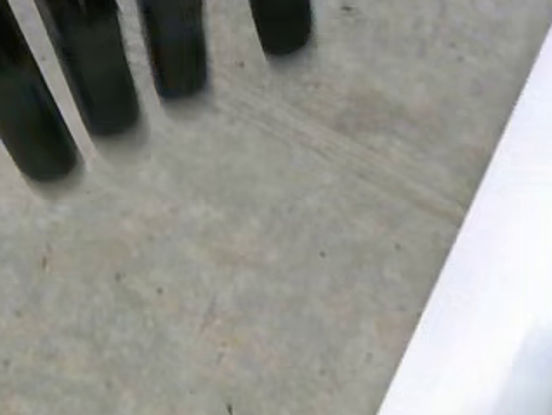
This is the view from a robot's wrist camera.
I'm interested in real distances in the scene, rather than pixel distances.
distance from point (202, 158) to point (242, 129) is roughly 3.7 centimetres
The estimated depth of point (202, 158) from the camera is 50.1 centimetres.
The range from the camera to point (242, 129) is 50.9 centimetres.
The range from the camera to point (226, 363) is 47.8 centimetres.
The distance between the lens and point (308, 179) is 51.0 centimetres.
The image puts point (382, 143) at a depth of 52.4 centimetres.
